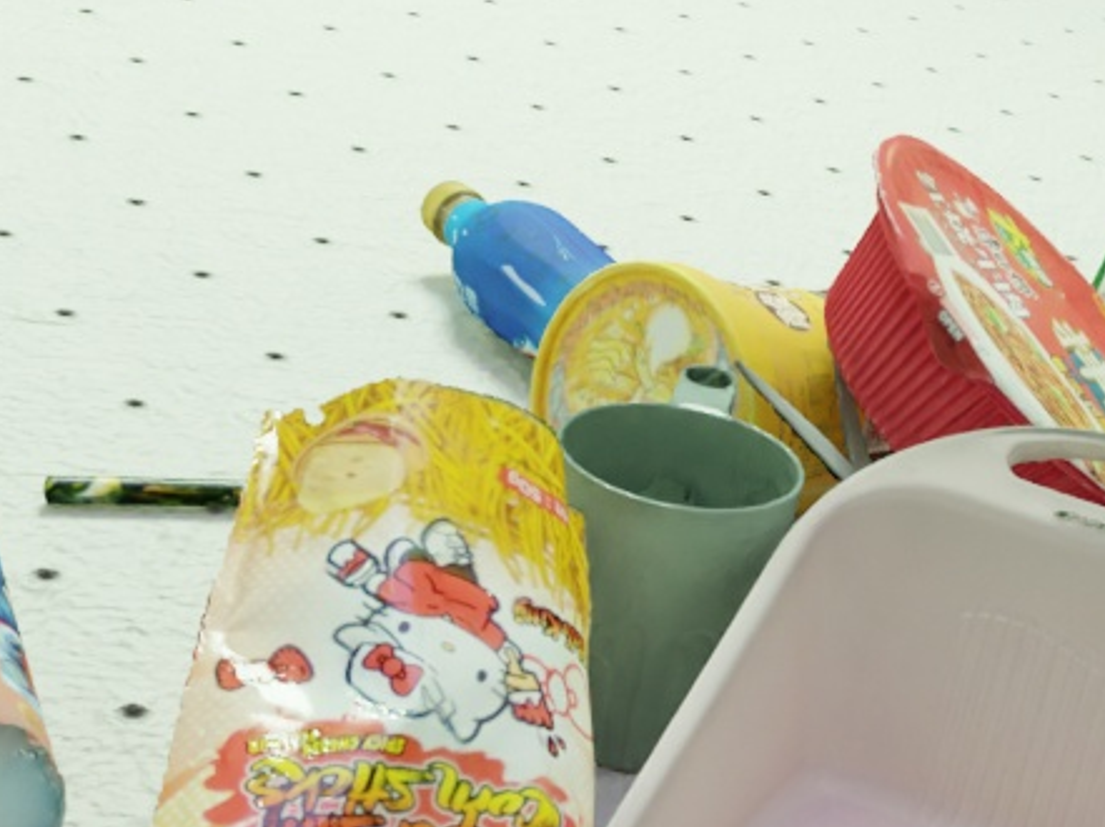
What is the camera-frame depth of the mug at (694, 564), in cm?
80.5
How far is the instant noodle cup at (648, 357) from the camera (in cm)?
93.2
